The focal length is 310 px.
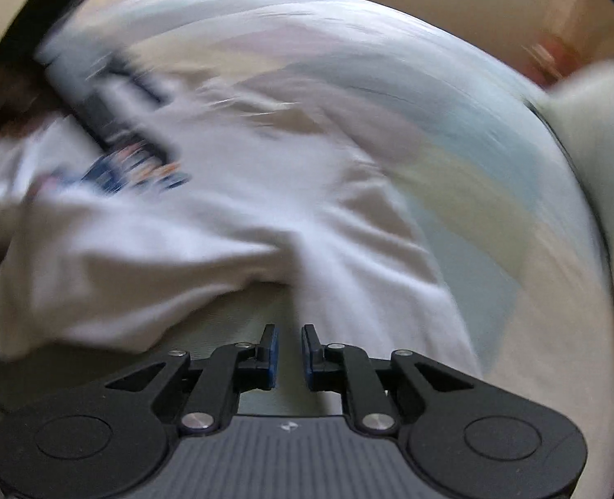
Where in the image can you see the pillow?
(599, 144)

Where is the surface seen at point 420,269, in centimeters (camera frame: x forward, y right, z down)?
(24.2, 9.4, 1.6)

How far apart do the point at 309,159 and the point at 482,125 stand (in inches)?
13.42

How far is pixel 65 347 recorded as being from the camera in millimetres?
164

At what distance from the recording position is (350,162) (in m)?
0.294

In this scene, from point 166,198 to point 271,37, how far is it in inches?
17.91

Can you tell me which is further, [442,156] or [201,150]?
[442,156]

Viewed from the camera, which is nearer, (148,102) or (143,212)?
(143,212)

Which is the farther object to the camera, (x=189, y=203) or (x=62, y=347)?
(x=189, y=203)

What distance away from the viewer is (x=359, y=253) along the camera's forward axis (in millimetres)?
240

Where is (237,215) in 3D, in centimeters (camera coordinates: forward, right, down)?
(23.9, -5.5, -2.8)

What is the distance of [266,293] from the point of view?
0.698 feet

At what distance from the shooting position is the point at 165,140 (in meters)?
0.287

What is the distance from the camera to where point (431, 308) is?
8.79 inches

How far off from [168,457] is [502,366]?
0.254 metres

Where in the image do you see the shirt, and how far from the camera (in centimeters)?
(258, 210), 24.6 centimeters

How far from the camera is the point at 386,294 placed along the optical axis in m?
0.224

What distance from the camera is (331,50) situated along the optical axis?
48.6cm

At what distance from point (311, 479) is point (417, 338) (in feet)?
0.615
